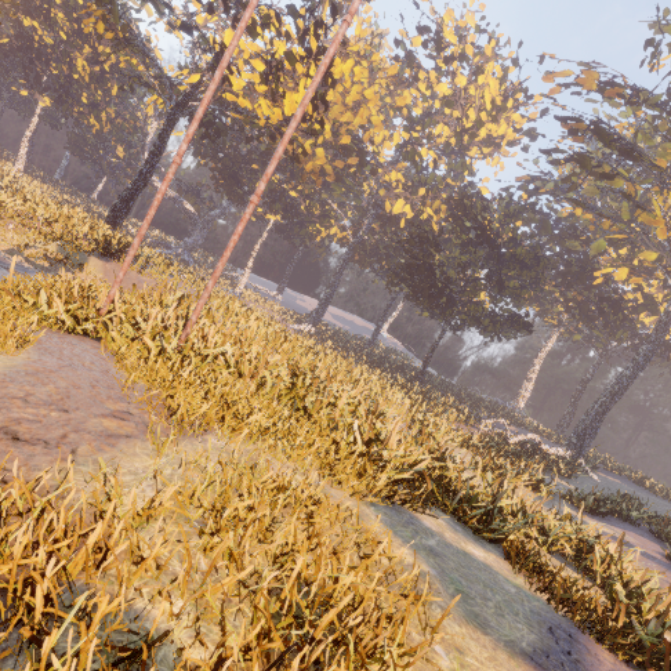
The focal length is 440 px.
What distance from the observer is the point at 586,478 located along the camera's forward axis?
30.5 meters

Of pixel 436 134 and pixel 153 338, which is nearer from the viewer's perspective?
pixel 153 338

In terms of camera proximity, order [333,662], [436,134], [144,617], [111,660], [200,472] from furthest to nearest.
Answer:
1. [436,134]
2. [200,472]
3. [333,662]
4. [144,617]
5. [111,660]

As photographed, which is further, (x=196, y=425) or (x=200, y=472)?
(x=196, y=425)

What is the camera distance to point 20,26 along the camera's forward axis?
43.0 metres

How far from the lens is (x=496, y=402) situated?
5270 centimetres

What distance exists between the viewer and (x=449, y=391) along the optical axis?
155 ft

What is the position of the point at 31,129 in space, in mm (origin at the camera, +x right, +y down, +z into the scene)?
(-35935, -24065, 51559)

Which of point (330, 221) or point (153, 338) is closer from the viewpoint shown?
point (153, 338)

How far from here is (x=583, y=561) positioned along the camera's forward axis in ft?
35.3

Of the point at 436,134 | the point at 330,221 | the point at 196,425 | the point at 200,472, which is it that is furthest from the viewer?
the point at 330,221

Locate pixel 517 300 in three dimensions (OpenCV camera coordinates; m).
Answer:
(15.47, -2.81, 39.97)

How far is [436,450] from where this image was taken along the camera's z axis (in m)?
12.9

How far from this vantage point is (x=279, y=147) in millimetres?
9601

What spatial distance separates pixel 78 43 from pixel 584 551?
59.5 meters

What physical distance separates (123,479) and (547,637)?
5.85 meters

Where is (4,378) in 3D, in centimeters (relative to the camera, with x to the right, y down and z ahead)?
(-445, 59, 556)

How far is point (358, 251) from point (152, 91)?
2767 cm

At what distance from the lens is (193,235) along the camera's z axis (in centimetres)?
6691

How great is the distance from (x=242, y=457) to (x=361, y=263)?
49588mm

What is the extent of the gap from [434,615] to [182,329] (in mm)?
8131

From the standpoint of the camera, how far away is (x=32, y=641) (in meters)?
2.28

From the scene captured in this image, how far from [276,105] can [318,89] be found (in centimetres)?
432
